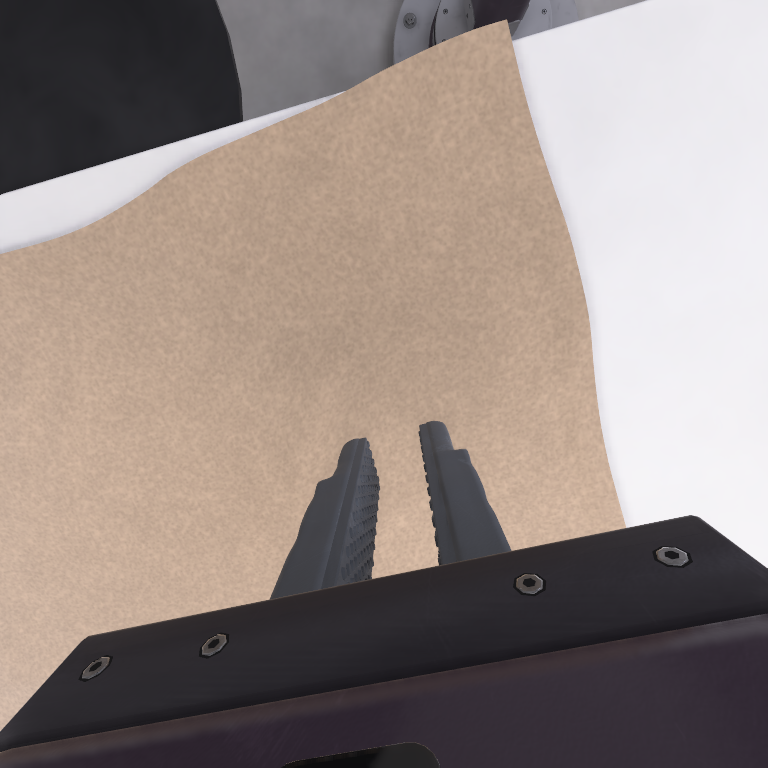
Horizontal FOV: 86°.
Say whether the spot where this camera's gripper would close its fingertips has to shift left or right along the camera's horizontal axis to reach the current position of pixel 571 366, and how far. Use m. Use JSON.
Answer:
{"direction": "right", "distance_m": 0.098}

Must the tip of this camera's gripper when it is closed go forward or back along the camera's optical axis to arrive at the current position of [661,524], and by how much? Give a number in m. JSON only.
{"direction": "back", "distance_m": 0.116}

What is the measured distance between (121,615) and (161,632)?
0.27m

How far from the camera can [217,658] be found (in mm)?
63

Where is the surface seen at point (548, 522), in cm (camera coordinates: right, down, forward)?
(10.1, 8.5, 25.3)

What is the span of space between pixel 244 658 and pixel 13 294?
10.53 inches

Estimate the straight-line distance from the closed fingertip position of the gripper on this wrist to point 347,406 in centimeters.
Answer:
6.6

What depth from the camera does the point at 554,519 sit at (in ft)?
0.83

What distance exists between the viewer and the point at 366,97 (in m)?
0.20

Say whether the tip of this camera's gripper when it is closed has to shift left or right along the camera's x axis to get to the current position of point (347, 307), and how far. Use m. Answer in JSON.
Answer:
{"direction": "left", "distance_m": 0.027}

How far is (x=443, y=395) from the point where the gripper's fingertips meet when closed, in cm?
6.6

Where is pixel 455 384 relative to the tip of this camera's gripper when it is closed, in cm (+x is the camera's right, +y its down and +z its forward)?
(3.4, -3.1, 5.3)

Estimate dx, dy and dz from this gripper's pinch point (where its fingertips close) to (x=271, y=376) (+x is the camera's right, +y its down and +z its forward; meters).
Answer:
(-0.071, -0.036, 0.054)

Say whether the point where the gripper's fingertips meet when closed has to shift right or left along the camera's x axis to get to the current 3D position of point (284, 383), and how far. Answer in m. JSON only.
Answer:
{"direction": "left", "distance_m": 0.064}

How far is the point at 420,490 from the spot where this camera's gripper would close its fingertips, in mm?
76

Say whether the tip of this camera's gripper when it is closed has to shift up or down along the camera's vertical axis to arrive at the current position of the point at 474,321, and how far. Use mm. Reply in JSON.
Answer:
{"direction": "up", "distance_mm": 66}

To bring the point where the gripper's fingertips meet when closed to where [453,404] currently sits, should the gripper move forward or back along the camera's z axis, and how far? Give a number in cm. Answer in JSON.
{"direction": "forward", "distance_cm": 5.5}

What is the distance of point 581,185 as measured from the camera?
214 mm

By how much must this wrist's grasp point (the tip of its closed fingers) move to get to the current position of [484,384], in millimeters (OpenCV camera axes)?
(51, -31, 52)

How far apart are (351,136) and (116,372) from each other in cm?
18.5
